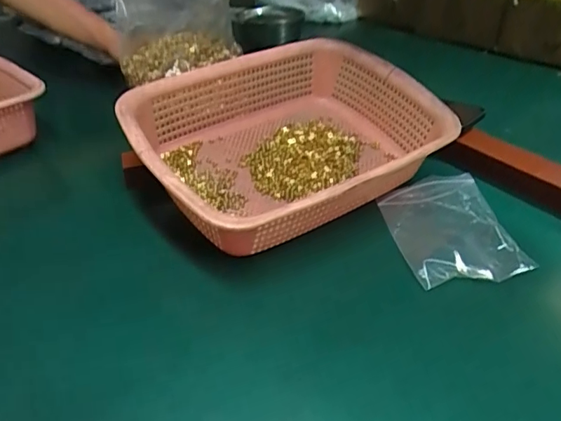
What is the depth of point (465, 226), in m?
0.445
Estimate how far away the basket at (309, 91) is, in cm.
51.0
